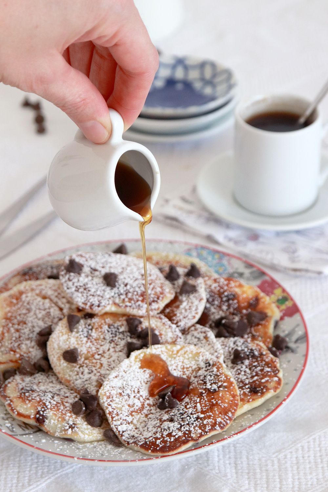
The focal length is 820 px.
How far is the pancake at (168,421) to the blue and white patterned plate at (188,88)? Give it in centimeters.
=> Somewhere around 44.6 cm.
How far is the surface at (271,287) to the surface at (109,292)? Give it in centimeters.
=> Somewhere around 12.4 cm.
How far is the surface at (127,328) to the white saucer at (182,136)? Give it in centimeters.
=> Somewhere around 29.2 cm.
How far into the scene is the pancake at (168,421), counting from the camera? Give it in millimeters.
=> Its depth is about 479 mm.
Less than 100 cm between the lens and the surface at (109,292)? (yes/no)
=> yes
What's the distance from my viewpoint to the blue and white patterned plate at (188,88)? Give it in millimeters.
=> It's 837 mm away.
